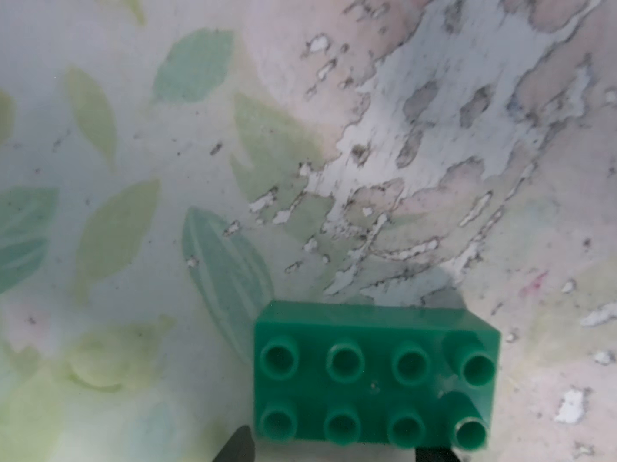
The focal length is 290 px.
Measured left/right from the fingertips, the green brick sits 0.8 centimeters to the right.
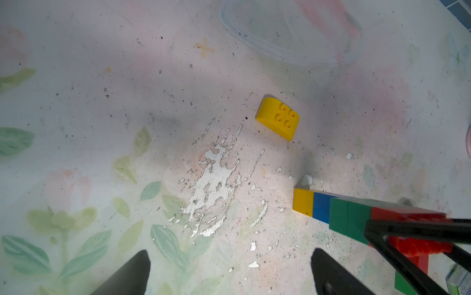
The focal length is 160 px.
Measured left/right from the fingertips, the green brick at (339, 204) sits 11.3 centimeters to the right.
